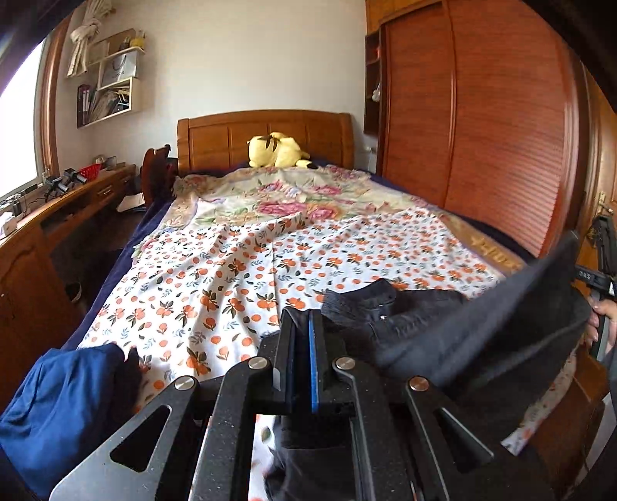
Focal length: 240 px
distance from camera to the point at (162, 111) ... 52.3 inches
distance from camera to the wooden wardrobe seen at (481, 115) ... 28.3 inches
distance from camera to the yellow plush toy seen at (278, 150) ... 59.3 inches
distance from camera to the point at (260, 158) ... 59.0 inches
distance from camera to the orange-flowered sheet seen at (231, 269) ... 23.2 inches
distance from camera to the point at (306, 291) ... 21.6 inches
